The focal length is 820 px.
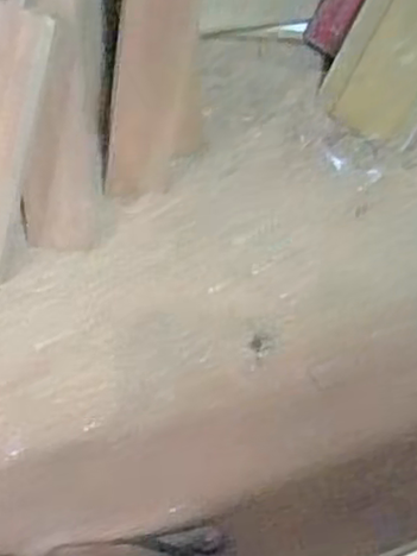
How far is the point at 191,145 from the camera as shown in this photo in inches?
52.26

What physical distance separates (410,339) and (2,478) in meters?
0.668

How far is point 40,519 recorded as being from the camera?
47.35 inches

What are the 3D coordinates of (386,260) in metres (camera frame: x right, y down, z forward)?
(0.293, -0.028, 1.362)

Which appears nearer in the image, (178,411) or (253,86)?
(178,411)

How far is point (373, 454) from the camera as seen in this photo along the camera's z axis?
4.052 ft

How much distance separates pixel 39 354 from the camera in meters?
1.302

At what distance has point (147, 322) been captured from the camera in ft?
4.305

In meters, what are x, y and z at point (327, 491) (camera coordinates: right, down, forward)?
(0.174, 0.313, 1.210)

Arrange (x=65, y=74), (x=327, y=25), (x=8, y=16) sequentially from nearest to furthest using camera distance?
(x=8, y=16)
(x=65, y=74)
(x=327, y=25)

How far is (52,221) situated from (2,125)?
183 mm

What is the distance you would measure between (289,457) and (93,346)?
0.353 m

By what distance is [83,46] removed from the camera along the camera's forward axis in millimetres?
1210

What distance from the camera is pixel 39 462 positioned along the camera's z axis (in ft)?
4.078

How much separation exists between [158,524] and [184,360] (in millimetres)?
253

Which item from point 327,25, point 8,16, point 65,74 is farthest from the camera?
point 327,25

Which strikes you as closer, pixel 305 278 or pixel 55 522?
pixel 55 522

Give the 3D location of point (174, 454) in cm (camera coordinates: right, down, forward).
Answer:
(-5.3, 26.7, 124.2)

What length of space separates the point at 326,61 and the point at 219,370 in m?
0.569

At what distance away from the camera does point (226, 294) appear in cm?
132.9

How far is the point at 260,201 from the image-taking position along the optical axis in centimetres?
140.3

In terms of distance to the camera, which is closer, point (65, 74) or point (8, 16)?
point (8, 16)

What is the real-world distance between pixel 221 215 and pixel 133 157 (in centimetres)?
17.9
